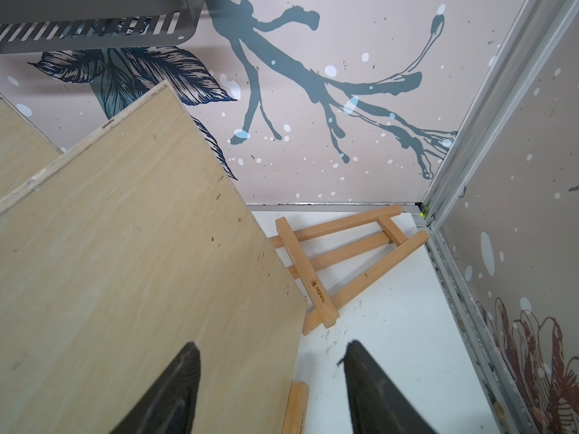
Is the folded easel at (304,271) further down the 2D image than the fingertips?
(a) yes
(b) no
(b) no
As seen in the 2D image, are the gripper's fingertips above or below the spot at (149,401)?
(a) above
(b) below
(a) above
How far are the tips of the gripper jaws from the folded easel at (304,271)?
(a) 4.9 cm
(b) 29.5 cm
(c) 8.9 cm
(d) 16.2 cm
(b) 29.5 cm
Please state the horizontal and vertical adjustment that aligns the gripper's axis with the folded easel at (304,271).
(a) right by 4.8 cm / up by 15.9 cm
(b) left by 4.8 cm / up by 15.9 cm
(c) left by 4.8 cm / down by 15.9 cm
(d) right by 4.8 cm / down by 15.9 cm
(d) right by 4.8 cm / down by 15.9 cm
